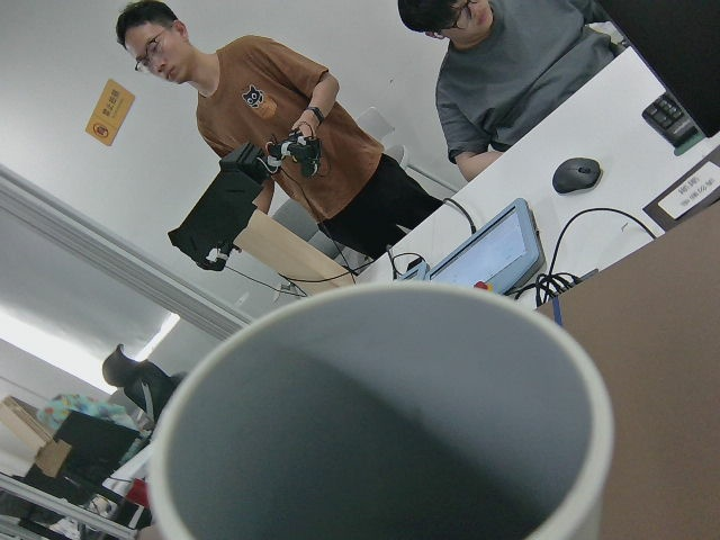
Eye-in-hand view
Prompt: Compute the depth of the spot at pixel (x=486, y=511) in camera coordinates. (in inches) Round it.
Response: The spot at pixel (x=486, y=511) is at a depth of 6 in.

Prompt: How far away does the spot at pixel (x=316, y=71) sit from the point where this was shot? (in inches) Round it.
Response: Relative to the camera, the spot at pixel (x=316, y=71) sits at a depth of 67 in.

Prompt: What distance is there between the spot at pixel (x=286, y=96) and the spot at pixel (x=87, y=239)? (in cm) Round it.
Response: The 3D distance between the spot at pixel (x=286, y=96) and the spot at pixel (x=87, y=239) comes to 113 cm.

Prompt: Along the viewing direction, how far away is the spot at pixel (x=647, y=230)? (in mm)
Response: The spot at pixel (x=647, y=230) sits 793 mm from the camera.

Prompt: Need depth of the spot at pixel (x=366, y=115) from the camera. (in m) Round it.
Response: The camera is separated from the spot at pixel (x=366, y=115) by 2.27 m.

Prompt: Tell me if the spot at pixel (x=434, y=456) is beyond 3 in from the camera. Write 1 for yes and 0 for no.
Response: 1

